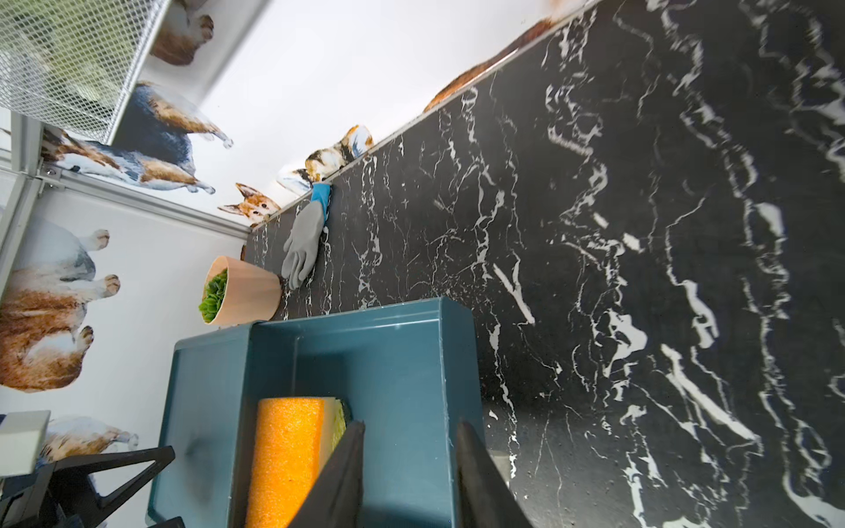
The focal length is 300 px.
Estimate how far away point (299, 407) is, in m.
0.235
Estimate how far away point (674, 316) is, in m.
0.252
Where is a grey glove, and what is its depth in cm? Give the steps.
Location: (303, 240)
Edges: (292, 288), (311, 202)
Apparent span = sqrt((311 - 292)^2 + (288 - 202)^2) = 88 px
True span ≈ 17.8 cm
Distance from the camera = focal length * true span / apparent span = 300 * 17.8 / 88 = 60.7 cm
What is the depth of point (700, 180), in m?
0.259
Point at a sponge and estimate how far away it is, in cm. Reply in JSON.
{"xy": [300, 427], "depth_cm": 22.9}
